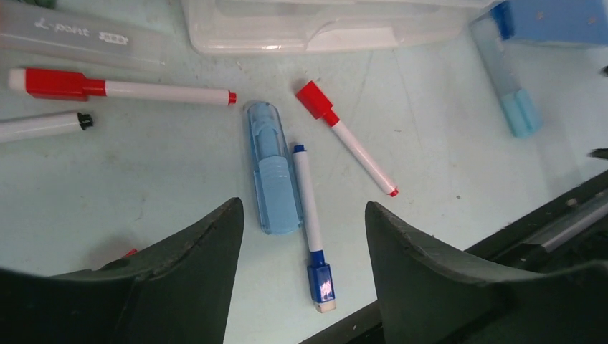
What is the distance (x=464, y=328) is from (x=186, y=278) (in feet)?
0.223

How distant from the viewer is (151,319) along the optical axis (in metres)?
0.065

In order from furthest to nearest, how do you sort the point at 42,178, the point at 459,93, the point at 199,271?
the point at 459,93, the point at 42,178, the point at 199,271

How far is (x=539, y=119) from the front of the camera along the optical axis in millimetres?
288

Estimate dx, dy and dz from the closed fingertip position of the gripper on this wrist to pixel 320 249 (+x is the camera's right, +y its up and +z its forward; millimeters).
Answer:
(11, -33, 57)

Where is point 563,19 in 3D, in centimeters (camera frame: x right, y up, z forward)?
(26.6, 15.8, 31.5)

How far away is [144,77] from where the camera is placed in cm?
18.4

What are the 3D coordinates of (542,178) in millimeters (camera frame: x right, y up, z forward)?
(239, -6, 308)

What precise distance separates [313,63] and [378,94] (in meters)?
0.058

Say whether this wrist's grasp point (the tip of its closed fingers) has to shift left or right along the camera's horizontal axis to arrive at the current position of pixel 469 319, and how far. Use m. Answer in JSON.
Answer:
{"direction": "right", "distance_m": 0.032}

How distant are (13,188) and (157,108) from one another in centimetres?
8.1

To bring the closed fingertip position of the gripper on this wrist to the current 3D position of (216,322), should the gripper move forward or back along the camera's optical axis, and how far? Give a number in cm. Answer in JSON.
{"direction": "back", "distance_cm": 3.9}

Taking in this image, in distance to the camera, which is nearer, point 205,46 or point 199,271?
point 199,271

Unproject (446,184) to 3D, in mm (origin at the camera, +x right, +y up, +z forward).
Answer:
(120, -10, 261)

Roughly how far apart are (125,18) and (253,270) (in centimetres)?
17.3

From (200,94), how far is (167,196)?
0.213 feet

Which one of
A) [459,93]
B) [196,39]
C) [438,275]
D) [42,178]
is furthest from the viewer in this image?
[459,93]

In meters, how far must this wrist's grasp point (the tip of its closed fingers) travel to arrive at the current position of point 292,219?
0.048

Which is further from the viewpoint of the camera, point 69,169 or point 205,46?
point 205,46

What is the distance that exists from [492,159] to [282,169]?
20.9cm

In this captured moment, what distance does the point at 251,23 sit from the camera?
0.684 feet

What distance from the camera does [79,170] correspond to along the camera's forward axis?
0.548 feet

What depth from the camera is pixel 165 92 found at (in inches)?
7.16

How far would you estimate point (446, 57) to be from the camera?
0.276 meters

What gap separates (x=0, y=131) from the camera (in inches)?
5.90

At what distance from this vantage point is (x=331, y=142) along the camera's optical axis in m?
0.225
